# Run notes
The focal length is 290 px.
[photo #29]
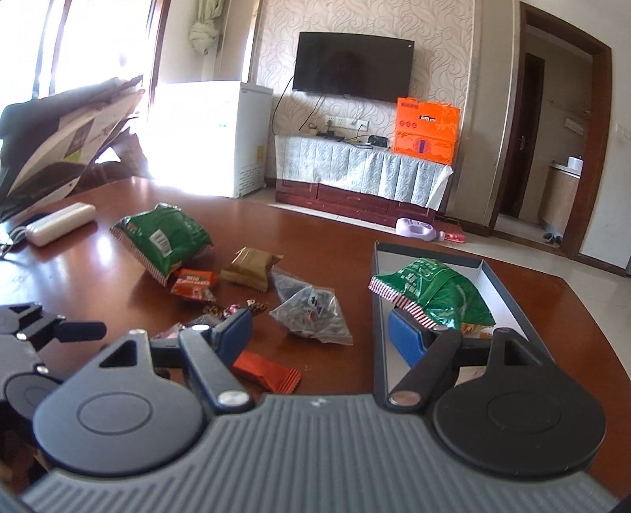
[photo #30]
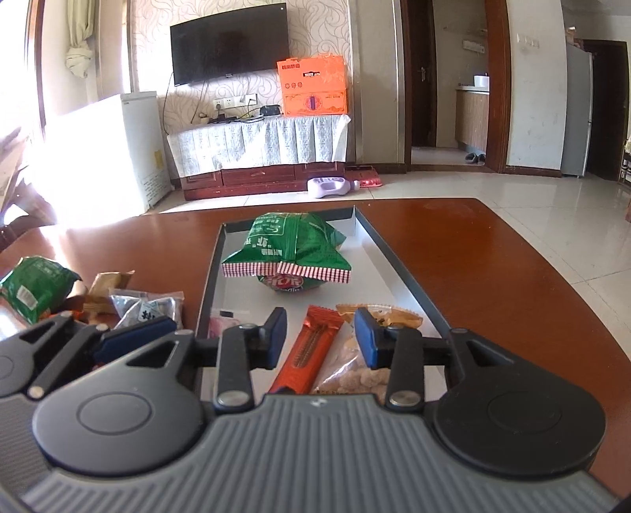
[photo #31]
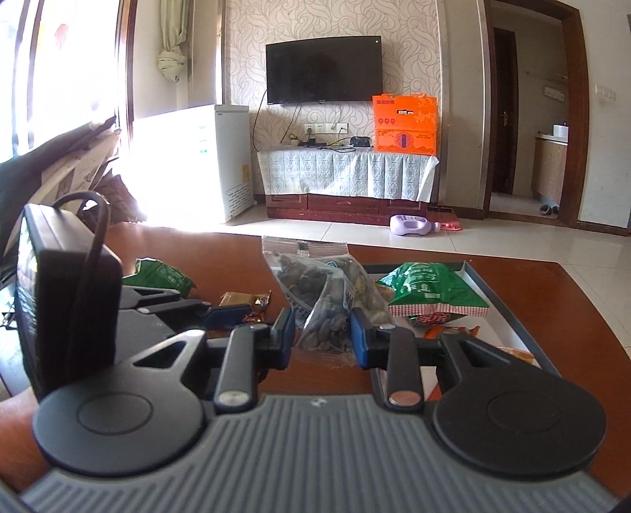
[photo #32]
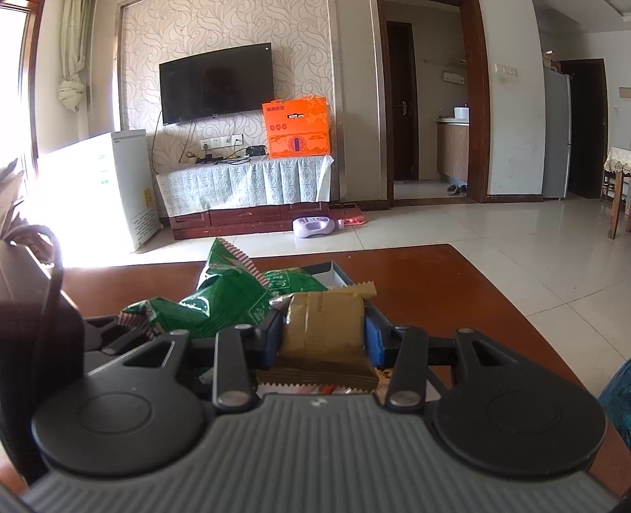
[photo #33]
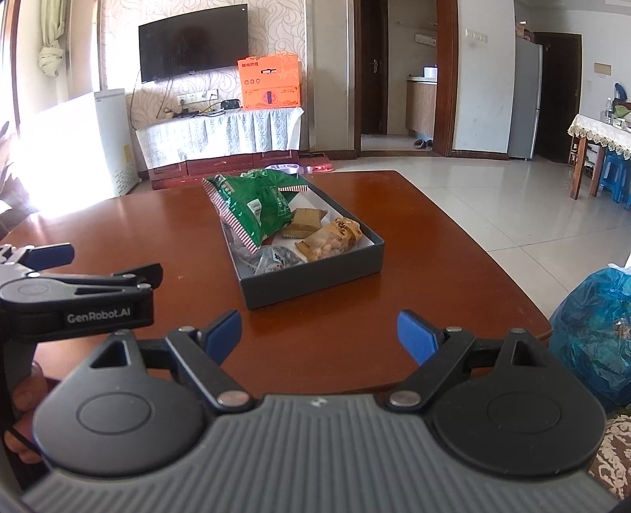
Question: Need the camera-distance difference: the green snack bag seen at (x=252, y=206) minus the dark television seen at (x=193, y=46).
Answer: approximately -1.47 m

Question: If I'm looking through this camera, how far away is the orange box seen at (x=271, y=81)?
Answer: approximately 1.83 m

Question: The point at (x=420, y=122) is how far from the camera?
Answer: approximately 3.48 m

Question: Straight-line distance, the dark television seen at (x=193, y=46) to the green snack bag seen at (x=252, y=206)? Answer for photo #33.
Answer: approximately 2.40 m

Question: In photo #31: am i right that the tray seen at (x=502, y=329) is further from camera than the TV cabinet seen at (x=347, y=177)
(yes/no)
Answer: no

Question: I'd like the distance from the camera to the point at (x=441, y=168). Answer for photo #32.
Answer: approximately 3.72 m

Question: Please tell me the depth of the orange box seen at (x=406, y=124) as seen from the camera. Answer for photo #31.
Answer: approximately 1.78 m

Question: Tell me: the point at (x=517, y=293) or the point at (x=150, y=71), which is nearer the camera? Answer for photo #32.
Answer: the point at (x=517, y=293)

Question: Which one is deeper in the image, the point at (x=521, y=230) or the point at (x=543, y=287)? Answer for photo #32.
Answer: the point at (x=521, y=230)

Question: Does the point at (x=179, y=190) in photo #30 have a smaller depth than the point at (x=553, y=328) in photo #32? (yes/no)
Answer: no

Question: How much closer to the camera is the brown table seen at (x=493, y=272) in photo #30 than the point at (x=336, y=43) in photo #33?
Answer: 1.82 m

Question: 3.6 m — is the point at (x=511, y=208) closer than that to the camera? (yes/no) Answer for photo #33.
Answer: yes

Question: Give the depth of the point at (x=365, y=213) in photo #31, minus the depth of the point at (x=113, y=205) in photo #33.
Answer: 1.52 m

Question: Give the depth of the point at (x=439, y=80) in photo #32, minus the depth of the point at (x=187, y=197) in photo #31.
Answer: 1.11 m

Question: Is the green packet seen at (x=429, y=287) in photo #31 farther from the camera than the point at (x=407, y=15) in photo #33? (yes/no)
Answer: no

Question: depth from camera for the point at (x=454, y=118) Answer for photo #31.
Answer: approximately 2.04 m

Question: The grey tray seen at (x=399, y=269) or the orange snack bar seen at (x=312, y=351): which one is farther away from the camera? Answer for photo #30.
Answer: the grey tray

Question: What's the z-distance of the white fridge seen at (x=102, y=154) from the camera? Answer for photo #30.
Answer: approximately 1.71 m

